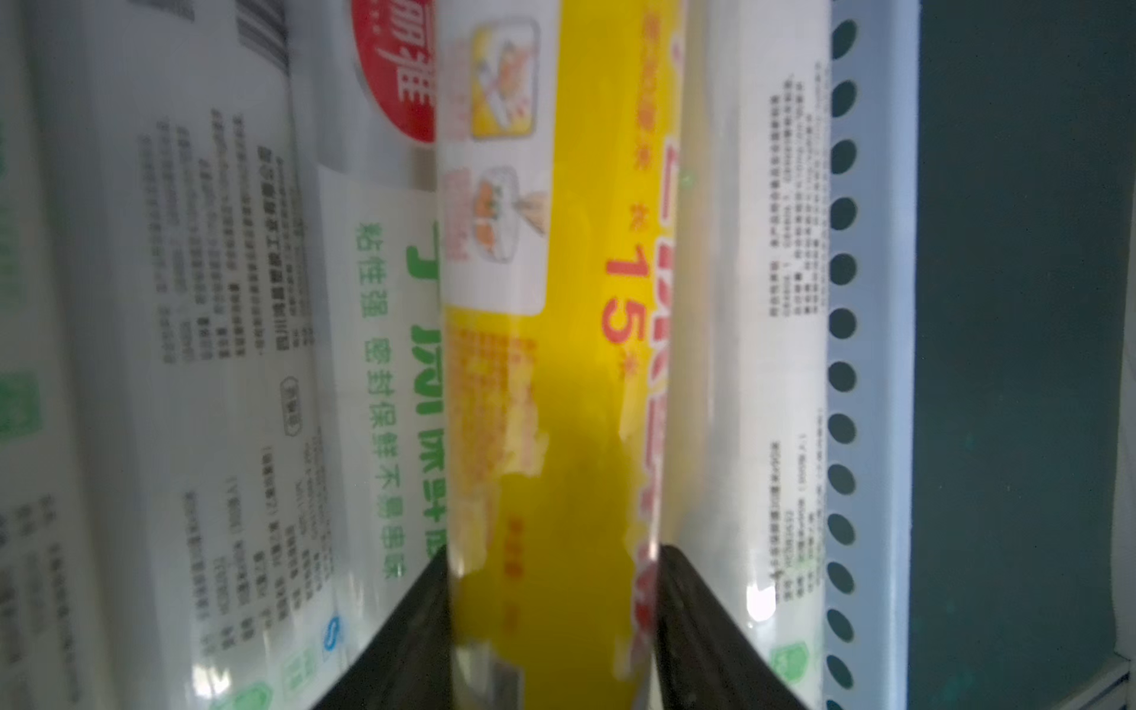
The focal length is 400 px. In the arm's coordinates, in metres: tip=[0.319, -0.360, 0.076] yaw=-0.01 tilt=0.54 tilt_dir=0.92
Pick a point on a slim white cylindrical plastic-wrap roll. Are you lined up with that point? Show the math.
Slim white cylindrical plastic-wrap roll: pixel (160, 77)
Spot straight below the gripper: (561, 568)
Gap right in the picture ≈ -0.079 m
Gap up in the picture ≈ 0.100 m
Picture right, in the arm's axes = (cos(yaw), sin(yaw)) = (cos(-0.01), sin(-0.01)) = (1.000, -0.010)
Picture up, in the arm's axes = (-sin(yaw), cos(yaw)) = (0.010, 1.000)
Move = gap right · picture right + gap up · picture up = -0.079 · (1.000, -0.010) + 0.100 · (0.010, 1.000) = (-0.078, 0.101) m
Target = tip + move = (0.319, -0.360) + (-0.078, 0.101) = (0.241, -0.259) m
Distance to move = √((-0.078)² + 0.101²) = 0.128 m
Lined up (within 0.02 m)? 0.128 ≥ 0.02, so no
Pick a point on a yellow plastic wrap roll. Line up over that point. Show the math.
Yellow plastic wrap roll: pixel (558, 77)
Spot straight below the gripper: (561, 568)
Gap right in the picture ≈ -0.012 m
Gap up in the picture ≈ 0.087 m
Picture right, in the arm's axes = (cos(yaw), sin(yaw)) = (cos(-0.01), sin(-0.01)) = (1.000, -0.010)
Picture up, in the arm's axes = (-sin(yaw), cos(yaw)) = (0.010, 1.000)
Move = gap right · picture right + gap up · picture up = -0.012 · (1.000, -0.010) + 0.087 · (0.010, 1.000) = (-0.011, 0.087) m
Target = tip + move = (0.319, -0.360) + (-0.011, 0.087) = (0.308, -0.273) m
Distance to move = √((-0.011)² + 0.087²) = 0.088 m
Already lined up (within 0.02 m)? 0.088 ≥ 0.02, so no
